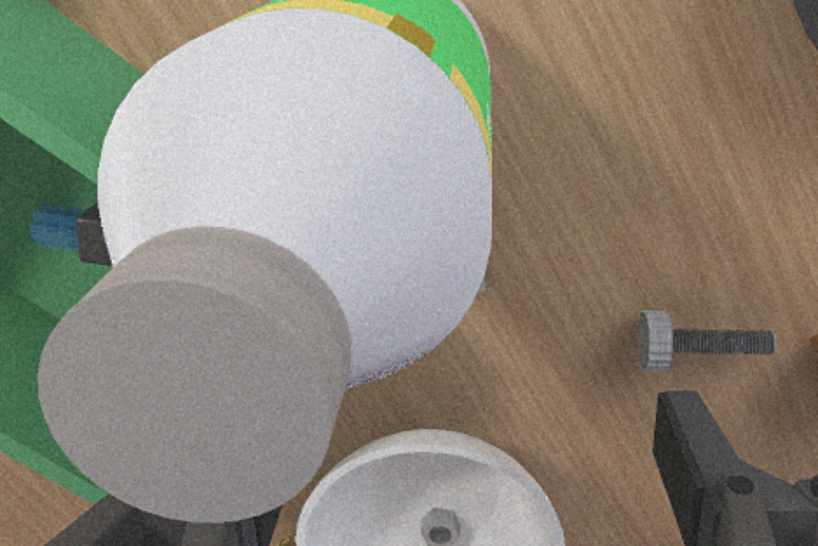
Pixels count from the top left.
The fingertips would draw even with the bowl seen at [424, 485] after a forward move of 7.9 centimeters.
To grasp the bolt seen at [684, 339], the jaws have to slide right.
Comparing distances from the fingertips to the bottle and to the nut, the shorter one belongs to the bottle.
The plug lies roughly 13.9 centimeters from the fingertips.
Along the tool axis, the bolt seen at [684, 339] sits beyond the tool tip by 6.7 centimeters.
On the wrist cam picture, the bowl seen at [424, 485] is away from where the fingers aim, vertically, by 8.6 centimeters down.
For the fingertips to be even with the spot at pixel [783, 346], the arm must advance 7.9 centimeters.
